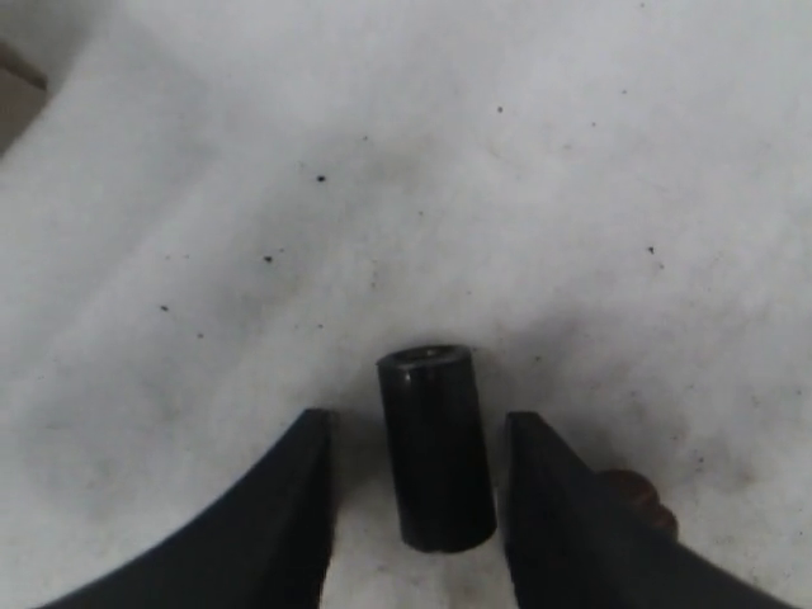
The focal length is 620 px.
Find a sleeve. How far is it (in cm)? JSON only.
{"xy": [437, 444], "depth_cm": 11.5}
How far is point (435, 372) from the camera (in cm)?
11.5
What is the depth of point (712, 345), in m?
0.135
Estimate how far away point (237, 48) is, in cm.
12.1
